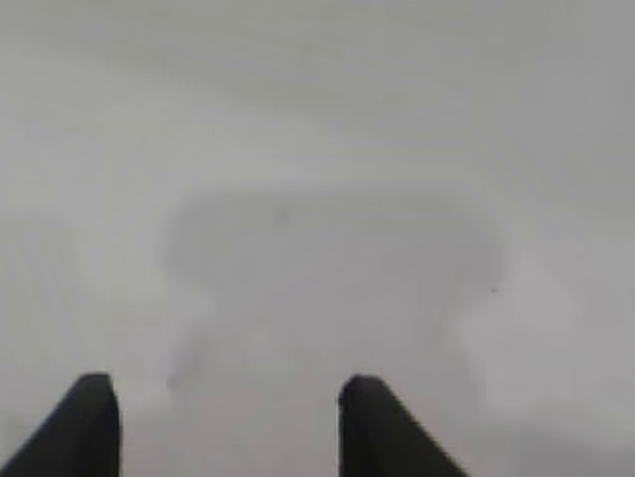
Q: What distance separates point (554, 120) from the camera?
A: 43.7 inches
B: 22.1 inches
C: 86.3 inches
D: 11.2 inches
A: D
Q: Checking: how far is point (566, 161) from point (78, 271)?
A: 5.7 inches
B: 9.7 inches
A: A
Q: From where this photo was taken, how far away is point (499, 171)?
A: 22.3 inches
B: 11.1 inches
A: B
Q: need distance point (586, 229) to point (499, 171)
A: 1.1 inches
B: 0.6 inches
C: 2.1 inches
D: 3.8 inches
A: A
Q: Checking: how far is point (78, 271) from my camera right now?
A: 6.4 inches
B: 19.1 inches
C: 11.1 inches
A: C
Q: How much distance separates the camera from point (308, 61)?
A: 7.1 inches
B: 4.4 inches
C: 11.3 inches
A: C
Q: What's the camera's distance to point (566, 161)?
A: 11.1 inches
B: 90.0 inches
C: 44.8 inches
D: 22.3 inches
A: A
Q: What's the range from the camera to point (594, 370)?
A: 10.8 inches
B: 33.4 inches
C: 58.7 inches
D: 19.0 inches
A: A
